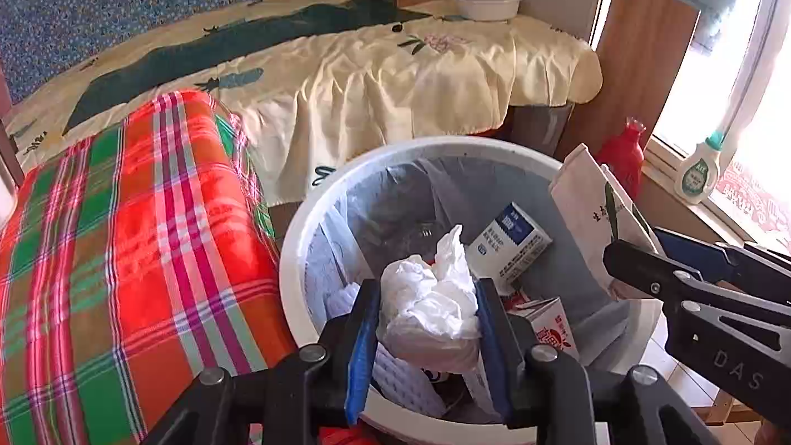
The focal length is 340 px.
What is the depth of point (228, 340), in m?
0.146
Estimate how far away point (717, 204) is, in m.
0.814
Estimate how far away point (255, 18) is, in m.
0.964
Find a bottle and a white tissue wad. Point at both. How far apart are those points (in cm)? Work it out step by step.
Bottle: pixel (700, 170), depth ≈ 78.8 cm
White tissue wad: pixel (428, 326), depth ≈ 9.3 cm
Difference in the image plane ≈ 82.5 cm
Depth difference = 78.8 - 9.3 = 69.5 cm
Distance = √(difference in the image plane² + depth difference²) = √(82.5² + 69.5²) = 107.9 cm
